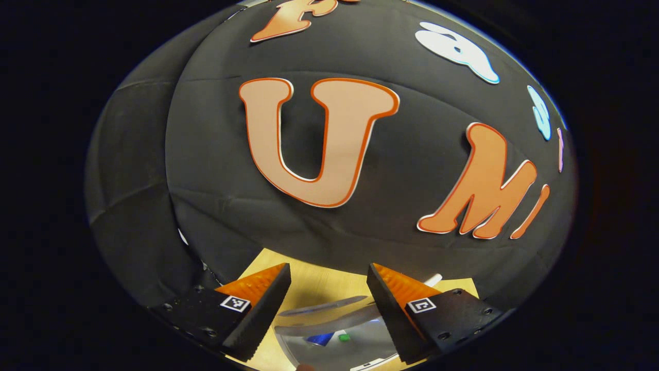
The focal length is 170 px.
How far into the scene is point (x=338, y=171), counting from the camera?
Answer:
32.3 centimetres
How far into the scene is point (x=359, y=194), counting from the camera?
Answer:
35.5 centimetres
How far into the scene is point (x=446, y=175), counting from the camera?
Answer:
29.1 centimetres
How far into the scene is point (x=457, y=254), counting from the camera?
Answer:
41.0 centimetres
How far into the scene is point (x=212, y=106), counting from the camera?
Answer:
30.3 centimetres
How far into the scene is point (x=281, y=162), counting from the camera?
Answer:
35.1 centimetres
